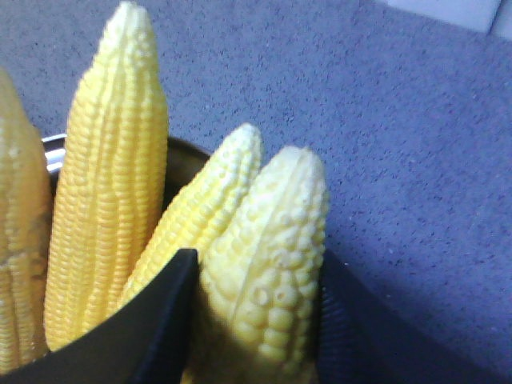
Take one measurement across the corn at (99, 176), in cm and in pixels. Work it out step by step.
True size ≈ 4.3 cm
Endpoints: (61, 172), (163, 184)
Size in the image = √((163 − 61)² + (184 − 172)²) = 103 px
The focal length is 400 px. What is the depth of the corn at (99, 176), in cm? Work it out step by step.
Depth = focal length × true size ÷ size in the image = 400 × 4.3 ÷ 103 = 16.7 cm
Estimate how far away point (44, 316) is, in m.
0.209
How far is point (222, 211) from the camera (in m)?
0.156
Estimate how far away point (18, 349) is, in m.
0.217
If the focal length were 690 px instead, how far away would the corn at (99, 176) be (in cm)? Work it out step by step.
Depth = focal length × true size ÷ size in the image = 690 × 4.3 ÷ 103 = 28.8 cm
